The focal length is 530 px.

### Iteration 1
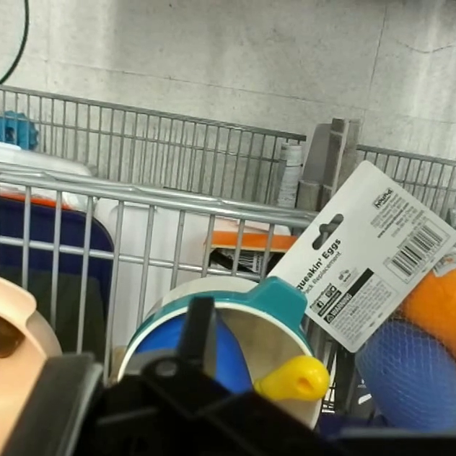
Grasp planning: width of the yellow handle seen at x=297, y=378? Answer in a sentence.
That'd be about 26 mm.
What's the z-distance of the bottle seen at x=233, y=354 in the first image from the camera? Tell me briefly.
Roughly 322 mm.

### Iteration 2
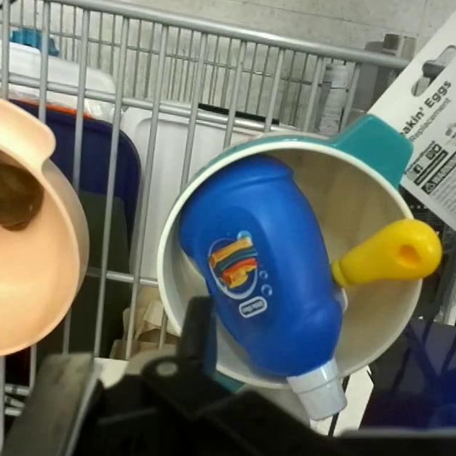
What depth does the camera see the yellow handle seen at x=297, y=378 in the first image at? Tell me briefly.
Depth: 307 mm.
